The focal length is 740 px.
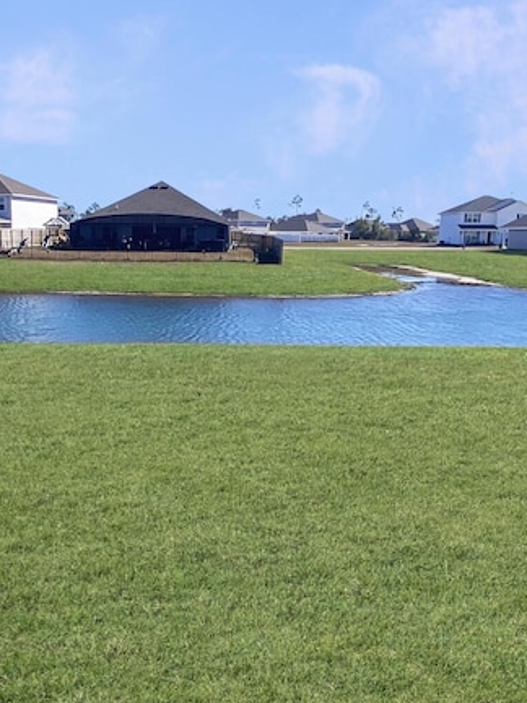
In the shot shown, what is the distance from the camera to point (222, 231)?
57764mm

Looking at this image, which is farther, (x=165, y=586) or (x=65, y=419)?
(x=65, y=419)

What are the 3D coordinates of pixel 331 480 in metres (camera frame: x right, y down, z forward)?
(0.68, 1.35, 7.90)

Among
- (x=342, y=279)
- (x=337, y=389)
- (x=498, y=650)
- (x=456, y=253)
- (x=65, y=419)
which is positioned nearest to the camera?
(x=498, y=650)

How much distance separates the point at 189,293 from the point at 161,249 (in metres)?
25.1

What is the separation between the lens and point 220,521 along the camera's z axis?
674 cm

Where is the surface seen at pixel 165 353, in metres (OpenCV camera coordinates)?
(-1.90, 0.04, 14.02)

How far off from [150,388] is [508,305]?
2375cm

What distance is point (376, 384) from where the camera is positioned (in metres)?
12.1

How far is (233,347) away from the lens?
15.0 m

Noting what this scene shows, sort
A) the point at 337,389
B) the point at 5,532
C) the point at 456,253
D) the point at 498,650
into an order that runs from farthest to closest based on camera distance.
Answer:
the point at 456,253
the point at 337,389
the point at 5,532
the point at 498,650

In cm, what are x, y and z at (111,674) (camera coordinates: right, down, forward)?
(-92, 194, 444)

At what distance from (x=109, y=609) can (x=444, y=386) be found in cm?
811

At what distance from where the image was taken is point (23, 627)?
16.0 feet

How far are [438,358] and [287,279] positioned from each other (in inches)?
881

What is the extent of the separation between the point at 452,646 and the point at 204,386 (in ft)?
23.2

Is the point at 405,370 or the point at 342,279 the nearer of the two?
the point at 405,370

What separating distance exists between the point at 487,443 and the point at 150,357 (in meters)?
6.47

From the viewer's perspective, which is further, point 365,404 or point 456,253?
point 456,253

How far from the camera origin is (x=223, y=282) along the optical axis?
3453 cm

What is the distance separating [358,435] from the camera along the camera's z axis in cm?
949

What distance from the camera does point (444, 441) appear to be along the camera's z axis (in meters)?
9.37

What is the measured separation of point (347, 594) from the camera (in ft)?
18.4
